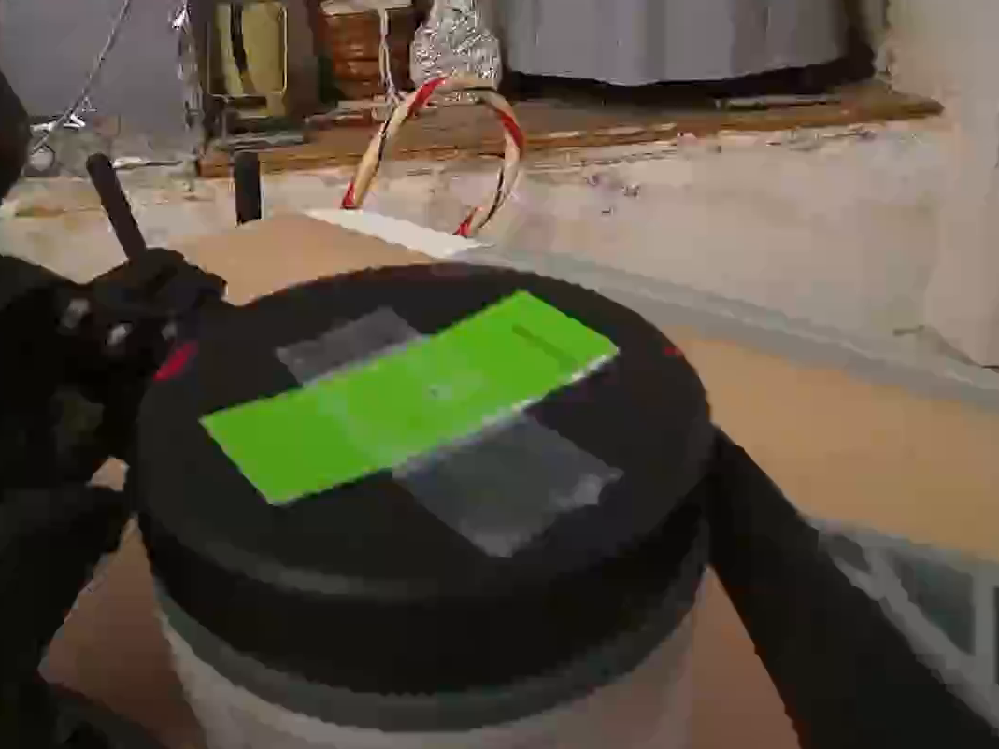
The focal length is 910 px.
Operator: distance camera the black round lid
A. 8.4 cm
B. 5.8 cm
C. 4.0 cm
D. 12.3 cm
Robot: A
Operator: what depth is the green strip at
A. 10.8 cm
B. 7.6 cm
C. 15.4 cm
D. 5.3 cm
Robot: A
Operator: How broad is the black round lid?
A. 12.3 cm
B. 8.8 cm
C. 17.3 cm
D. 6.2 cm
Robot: D
